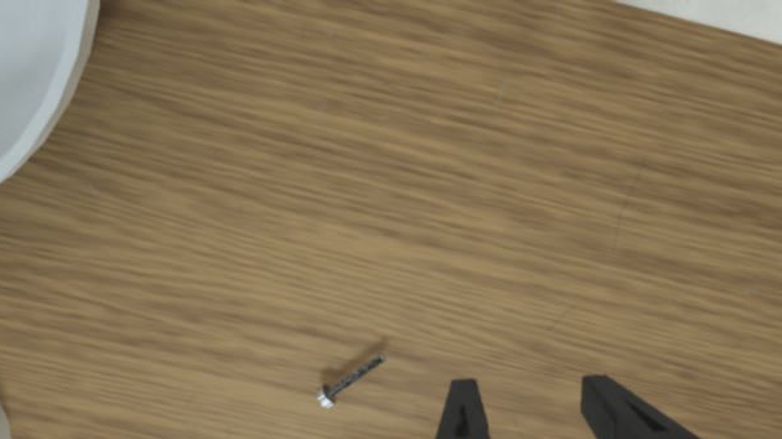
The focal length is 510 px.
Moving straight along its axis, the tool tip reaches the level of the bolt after 0.058 metres.
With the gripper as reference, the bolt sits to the left.
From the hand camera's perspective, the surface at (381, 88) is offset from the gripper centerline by 0.061 metres up.
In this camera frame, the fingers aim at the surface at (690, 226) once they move up.
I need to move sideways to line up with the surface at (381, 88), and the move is 0.031 metres to the left.
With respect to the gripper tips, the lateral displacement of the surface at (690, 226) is 0.064 metres to the right.
